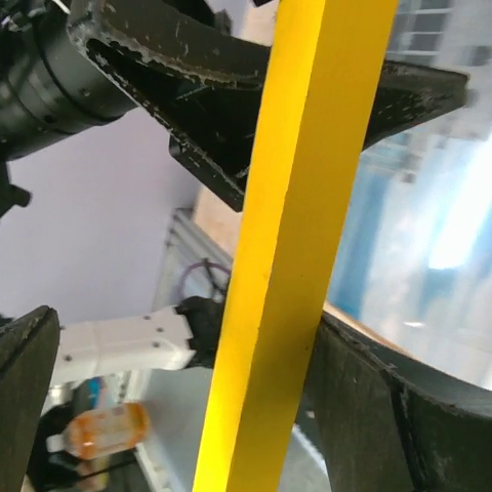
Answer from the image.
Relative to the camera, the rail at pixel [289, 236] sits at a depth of 11.2 centimeters.
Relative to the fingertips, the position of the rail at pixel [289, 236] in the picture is higher.
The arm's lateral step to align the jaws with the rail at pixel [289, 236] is 2.9 centimeters to the right.
